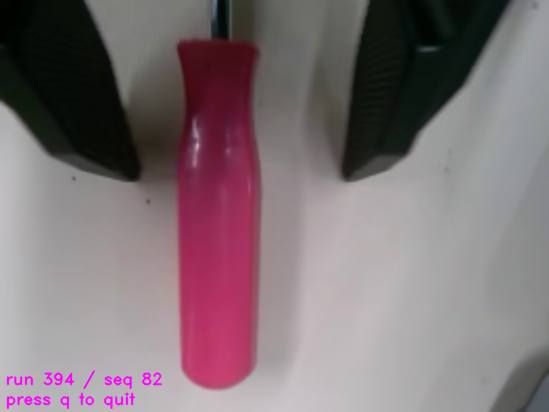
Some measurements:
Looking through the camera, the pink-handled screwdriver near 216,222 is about 8.9 cm away.
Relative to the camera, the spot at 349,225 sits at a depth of 10.5 cm.
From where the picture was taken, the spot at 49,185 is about 10.2 cm away.
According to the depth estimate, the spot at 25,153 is 10.0 cm from the camera.
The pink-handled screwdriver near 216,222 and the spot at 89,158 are 3.0 cm apart.
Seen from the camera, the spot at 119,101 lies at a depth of 8.8 cm.
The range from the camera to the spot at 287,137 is 9.9 cm.
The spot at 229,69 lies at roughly 8.3 cm from the camera.
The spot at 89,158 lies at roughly 7.7 cm from the camera.
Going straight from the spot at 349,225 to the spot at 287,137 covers 2.9 cm.
